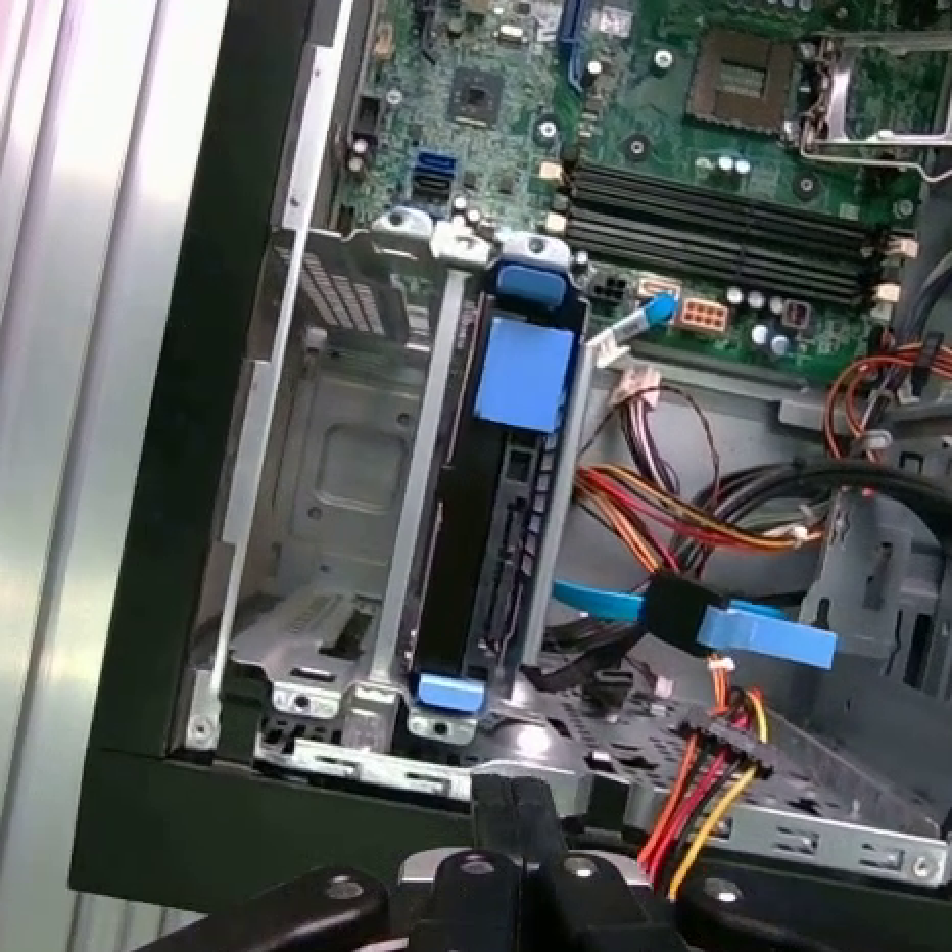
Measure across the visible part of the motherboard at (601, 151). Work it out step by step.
Physical span ≈ 24.3 cm
Edge pixels: (355, 116), (919, 197)
Span in pixels = √((919 − 355)² + (197 − 116)²) = 570 px
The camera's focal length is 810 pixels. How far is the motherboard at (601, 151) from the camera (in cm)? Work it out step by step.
Depth = focal length × physical span / span in pixels = 810 × 24.3 / 570 = 34.5 cm
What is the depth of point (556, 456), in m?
0.22
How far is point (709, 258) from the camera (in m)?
0.34
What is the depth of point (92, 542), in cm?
36.0
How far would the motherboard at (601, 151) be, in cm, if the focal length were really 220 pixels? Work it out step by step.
Depth = focal length × physical span / span in pixels = 220 × 24.3 / 570 = 9.4 cm
